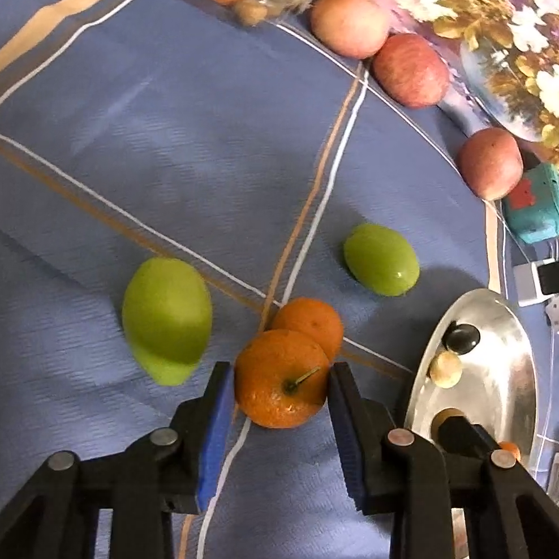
Operator: Seen from the reverse side of a transparent slide of this photo, which side of the small orange @ (282, 368) is the large green fruit @ (165, 314) on: right or left?
Robot: right
Operator: Suppose the left side of the image were blacked out. Would the large green fruit @ (165, 314) be hidden?
Robot: yes
